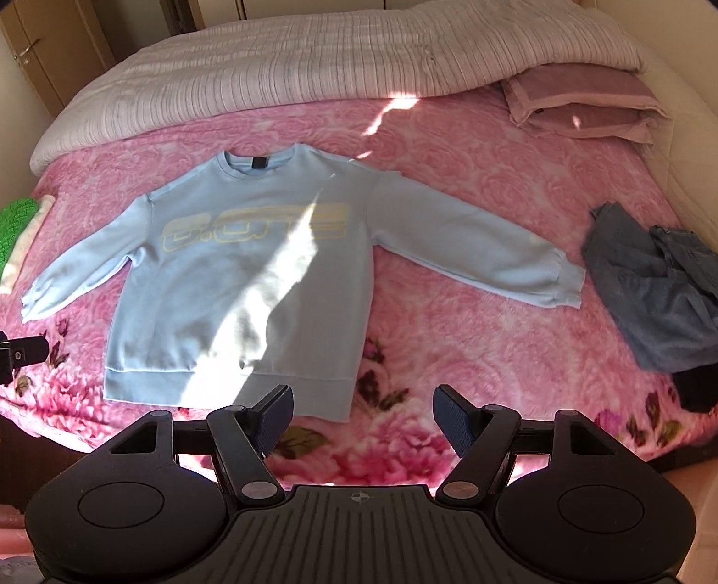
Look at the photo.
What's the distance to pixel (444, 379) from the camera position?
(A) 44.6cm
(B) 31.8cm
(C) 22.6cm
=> A
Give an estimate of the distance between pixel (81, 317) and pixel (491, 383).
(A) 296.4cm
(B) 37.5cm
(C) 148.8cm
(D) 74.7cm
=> D
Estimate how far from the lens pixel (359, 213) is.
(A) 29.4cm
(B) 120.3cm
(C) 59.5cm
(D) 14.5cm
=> C
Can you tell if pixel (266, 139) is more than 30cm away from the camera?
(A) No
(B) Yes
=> B
